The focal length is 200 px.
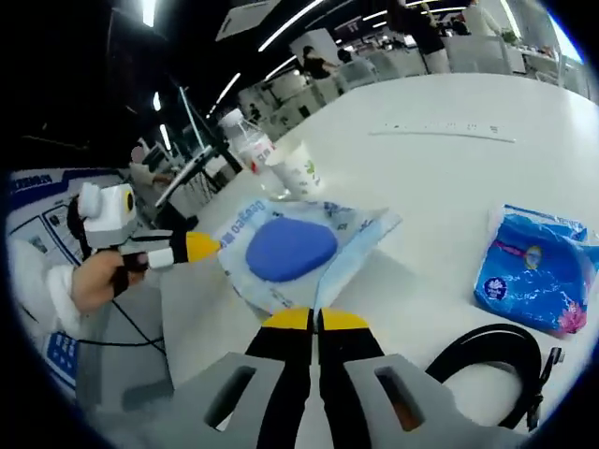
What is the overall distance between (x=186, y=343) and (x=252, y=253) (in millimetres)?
196

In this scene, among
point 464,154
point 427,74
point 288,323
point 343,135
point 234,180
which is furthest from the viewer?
point 427,74

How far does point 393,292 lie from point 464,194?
0.439 feet

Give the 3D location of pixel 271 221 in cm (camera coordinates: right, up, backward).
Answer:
(-4.5, -0.3, -22.9)

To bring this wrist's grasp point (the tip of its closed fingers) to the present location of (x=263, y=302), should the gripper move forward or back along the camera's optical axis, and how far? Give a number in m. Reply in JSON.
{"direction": "forward", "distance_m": 0.021}

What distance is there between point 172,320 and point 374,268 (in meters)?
0.355

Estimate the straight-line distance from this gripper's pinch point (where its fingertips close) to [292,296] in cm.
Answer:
2.8

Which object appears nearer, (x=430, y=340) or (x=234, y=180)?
(x=430, y=340)

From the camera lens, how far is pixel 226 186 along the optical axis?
0.645 meters

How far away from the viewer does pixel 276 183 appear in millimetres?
334

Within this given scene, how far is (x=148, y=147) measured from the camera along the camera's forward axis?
2994mm

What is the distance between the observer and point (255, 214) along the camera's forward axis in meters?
0.253

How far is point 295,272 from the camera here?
15.2 centimetres

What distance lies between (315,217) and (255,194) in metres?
0.279

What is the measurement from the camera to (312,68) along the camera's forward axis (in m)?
2.720

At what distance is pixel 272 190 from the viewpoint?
34.5cm

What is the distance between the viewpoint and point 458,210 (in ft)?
0.526

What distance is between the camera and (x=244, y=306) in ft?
0.704

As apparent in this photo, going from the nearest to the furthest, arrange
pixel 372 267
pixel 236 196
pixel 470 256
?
pixel 470 256
pixel 372 267
pixel 236 196

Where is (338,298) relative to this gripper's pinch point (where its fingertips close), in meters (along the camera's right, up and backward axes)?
(0.014, -0.017, -0.040)

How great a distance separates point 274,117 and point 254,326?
464.8cm

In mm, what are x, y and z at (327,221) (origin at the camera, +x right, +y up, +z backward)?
(16, -2, -187)

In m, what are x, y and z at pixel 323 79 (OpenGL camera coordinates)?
(0.224, 2.452, -2.832)

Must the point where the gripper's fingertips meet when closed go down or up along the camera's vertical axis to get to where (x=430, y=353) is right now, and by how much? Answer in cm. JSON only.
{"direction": "down", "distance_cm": 3.9}

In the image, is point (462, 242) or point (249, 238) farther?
point (249, 238)

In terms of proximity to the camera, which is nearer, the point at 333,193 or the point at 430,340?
the point at 430,340

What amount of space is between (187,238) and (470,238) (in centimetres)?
30.4
